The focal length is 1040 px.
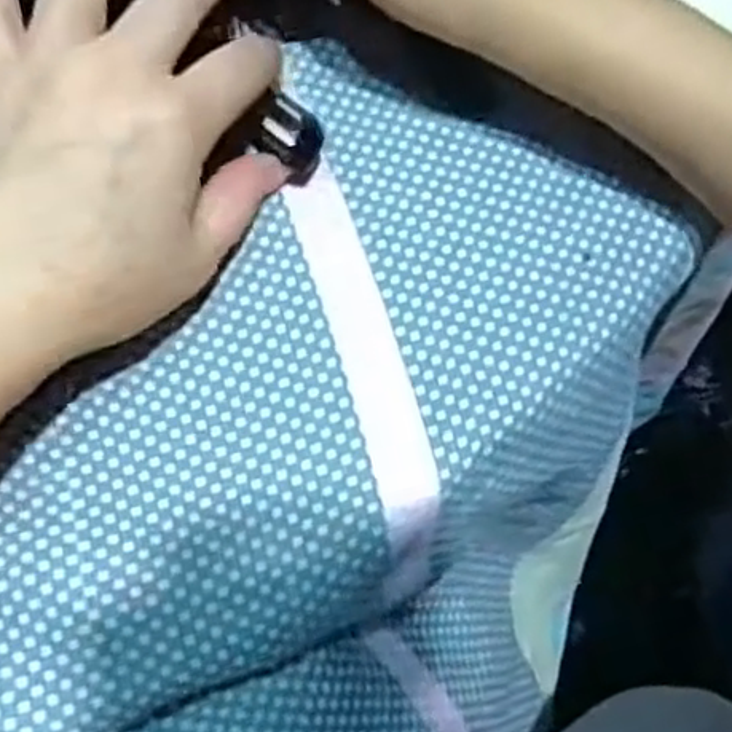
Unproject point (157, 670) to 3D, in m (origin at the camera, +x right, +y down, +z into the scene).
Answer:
(-0.067, 0.099, 0.353)

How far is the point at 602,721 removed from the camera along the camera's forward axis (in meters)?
0.430

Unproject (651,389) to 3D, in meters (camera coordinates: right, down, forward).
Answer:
(0.222, 0.018, 0.796)

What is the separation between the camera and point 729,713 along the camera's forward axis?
429 millimetres

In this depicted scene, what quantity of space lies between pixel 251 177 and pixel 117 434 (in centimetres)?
9.0

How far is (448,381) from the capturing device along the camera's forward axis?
32.6 centimetres

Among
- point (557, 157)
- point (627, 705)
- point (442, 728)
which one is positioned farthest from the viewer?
point (627, 705)

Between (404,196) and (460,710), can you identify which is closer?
(404,196)

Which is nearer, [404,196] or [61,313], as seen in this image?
[61,313]

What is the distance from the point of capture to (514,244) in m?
0.339

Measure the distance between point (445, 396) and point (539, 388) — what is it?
3.0 centimetres

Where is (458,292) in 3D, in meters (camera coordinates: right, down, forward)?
(0.030, -0.024, 0.335)

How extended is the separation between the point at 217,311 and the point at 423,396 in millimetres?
71

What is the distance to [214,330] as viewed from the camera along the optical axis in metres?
0.335

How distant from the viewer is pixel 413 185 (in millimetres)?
347

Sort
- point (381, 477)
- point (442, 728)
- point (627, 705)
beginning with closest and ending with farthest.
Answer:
point (381, 477) → point (442, 728) → point (627, 705)

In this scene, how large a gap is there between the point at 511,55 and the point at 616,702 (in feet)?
0.910

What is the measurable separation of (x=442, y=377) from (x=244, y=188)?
85 mm

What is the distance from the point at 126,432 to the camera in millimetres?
328

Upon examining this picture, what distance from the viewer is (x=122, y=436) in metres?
0.327

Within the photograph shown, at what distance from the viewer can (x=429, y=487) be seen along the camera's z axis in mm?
318

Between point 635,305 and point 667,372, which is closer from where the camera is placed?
point 635,305

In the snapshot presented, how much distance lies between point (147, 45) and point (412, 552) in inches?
6.67
